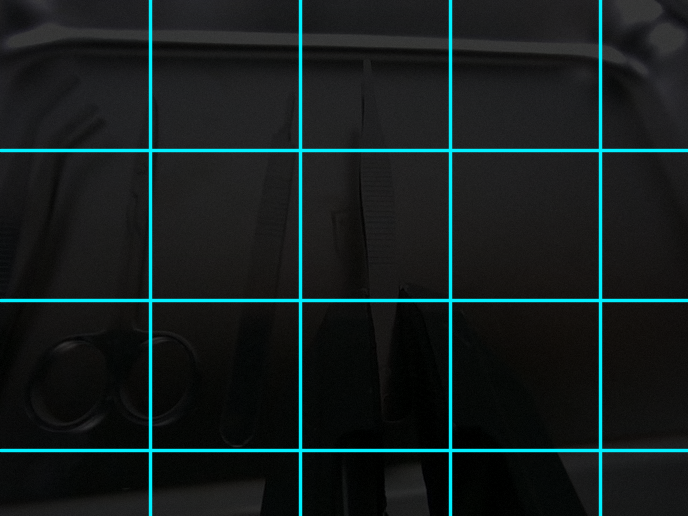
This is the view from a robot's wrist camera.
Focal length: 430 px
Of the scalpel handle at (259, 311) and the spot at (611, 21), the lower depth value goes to the scalpel handle at (259, 311).
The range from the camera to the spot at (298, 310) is 10.9 cm.
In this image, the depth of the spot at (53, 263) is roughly 11.0 cm.
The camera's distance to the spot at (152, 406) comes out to 9.6 cm.
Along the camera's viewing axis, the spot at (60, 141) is 12.4 cm out.
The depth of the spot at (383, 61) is 15.0 cm.
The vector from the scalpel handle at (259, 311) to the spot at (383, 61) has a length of 9.9 cm.
